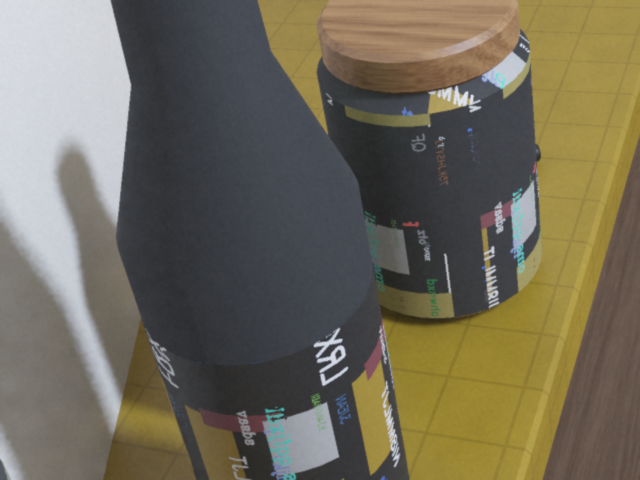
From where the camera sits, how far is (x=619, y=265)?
5.570 feet

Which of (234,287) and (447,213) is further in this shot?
(447,213)

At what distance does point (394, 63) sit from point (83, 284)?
0.133m

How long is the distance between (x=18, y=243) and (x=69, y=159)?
2.42 inches

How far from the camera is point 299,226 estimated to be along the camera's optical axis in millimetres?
262

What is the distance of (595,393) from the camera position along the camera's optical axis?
4.962ft

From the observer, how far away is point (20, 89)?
0.372 m

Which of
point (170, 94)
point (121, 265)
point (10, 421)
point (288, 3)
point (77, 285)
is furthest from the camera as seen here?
point (288, 3)

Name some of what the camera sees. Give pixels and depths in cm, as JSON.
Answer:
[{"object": "jar", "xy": [436, 146], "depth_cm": 39.3}]

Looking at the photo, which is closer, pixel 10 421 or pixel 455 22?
pixel 10 421

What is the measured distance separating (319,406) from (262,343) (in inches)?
1.06

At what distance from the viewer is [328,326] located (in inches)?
10.94

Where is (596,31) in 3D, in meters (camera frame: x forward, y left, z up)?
(0.598, -0.140, 0.105)

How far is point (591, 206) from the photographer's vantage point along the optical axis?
1.598ft

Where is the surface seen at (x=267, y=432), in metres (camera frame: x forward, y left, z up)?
(0.290, 0.013, -0.047)

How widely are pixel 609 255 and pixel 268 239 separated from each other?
152.1 centimetres

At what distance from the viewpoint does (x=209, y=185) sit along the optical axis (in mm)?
255

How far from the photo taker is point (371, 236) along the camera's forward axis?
1.409ft
